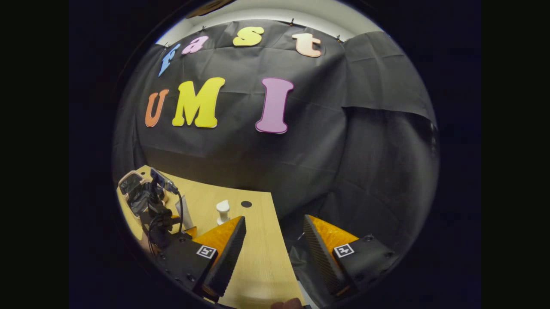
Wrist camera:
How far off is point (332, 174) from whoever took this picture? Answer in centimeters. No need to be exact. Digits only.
83
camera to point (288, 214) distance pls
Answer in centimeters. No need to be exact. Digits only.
92
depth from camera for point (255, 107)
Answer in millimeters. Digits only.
657
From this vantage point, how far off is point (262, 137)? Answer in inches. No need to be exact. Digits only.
28
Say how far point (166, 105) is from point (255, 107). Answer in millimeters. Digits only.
572
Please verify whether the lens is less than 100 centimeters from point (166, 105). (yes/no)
Yes.
